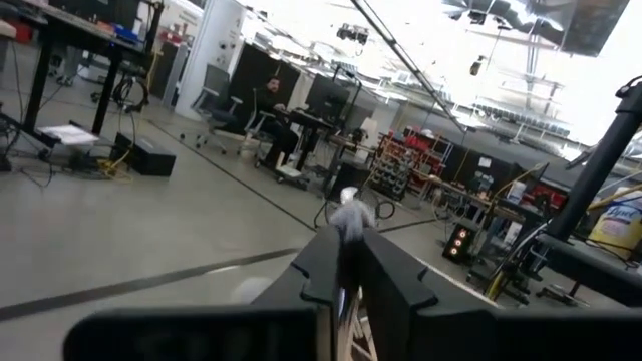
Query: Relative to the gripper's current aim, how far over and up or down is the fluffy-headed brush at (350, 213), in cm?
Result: 0.2 to the left, 1.0 up
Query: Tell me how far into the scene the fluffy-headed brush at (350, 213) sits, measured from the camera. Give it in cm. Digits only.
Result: 10.5
